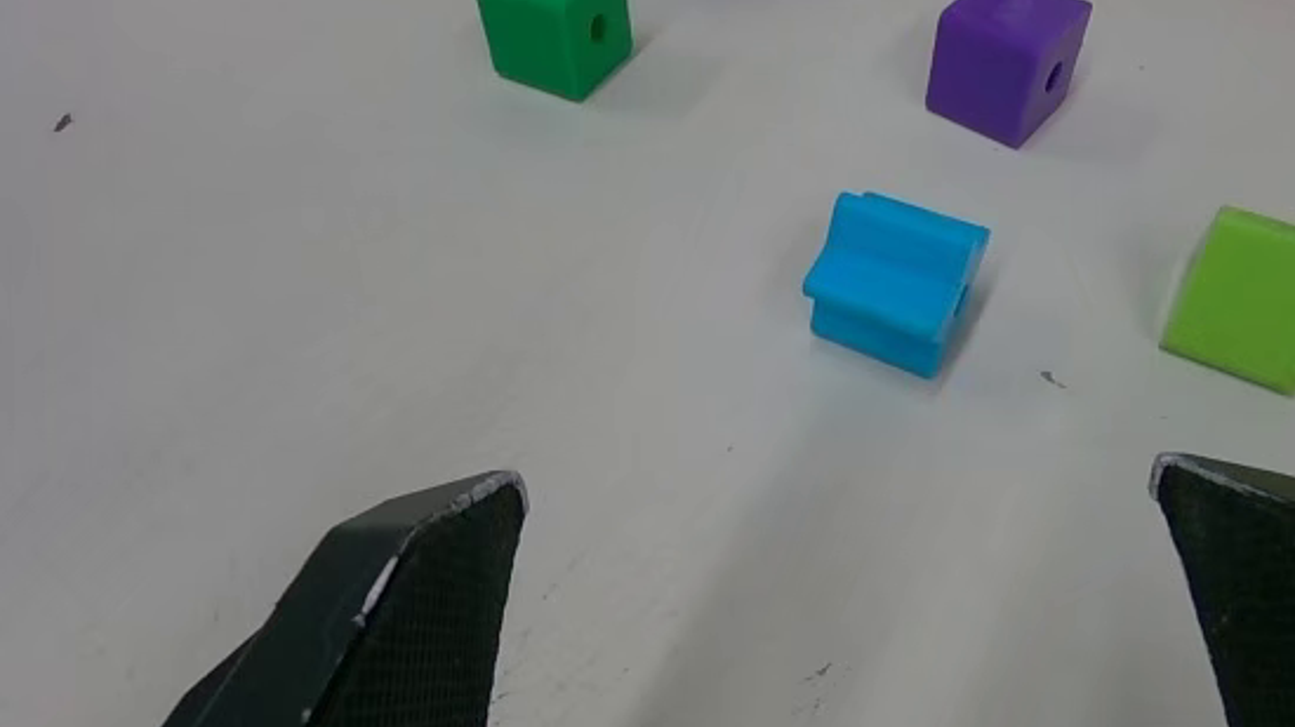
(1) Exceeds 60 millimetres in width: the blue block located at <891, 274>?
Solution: No.
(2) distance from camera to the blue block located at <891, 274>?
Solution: 190 millimetres.
